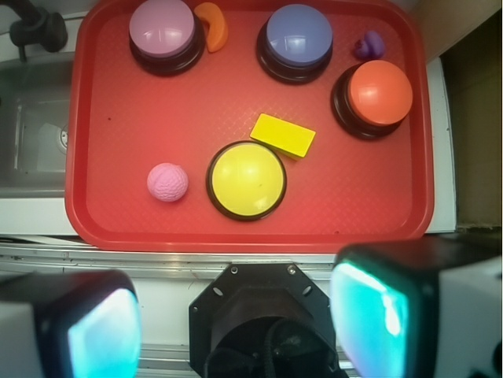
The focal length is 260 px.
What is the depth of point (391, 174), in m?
0.298
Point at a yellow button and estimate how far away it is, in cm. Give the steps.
Pixel: (245, 179)
Endpoints: (211, 179), (284, 179)
Span in the image = 284 − 211 = 73 px
Actual span ≈ 7.2 cm
Distance from the camera = focal length × actual span ÷ span in the image = 260 × 7.2 ÷ 73 = 25.6 cm
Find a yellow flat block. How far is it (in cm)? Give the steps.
Pixel: (283, 134)
Endpoints: (256, 122), (309, 147)
Span in the image = √((309 − 256)² + (147 − 122)²) = 59 px
Actual span ≈ 6.5 cm
Distance from the camera = focal length × actual span ÷ span in the image = 260 × 6.5 ÷ 59 = 28.6 cm
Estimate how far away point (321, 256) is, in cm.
28.5
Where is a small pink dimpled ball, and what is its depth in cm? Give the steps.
Pixel: (167, 181)
Endpoints: (147, 182), (188, 182)
Span in the image = 188 − 147 = 41 px
Actual span ≈ 4.0 cm
Distance from the camera = focal length × actual span ÷ span in the image = 260 × 4.0 ÷ 41 = 25.4 cm
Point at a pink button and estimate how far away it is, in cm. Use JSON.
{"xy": [163, 32], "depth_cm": 27.0}
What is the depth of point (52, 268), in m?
0.286
